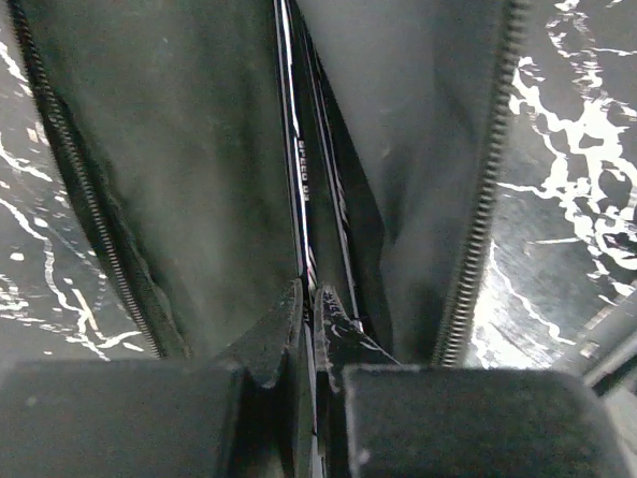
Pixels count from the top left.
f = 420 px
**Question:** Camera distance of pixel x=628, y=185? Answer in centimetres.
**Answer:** 25.3 centimetres

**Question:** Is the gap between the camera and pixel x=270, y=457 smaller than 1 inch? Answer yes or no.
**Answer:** no

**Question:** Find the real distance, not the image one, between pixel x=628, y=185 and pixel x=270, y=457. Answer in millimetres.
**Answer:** 281 millimetres

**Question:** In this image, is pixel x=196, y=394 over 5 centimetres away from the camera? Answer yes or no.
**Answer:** no

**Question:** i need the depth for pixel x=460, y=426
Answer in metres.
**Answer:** 0.031 metres

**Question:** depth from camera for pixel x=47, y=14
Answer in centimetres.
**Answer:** 23.0 centimetres

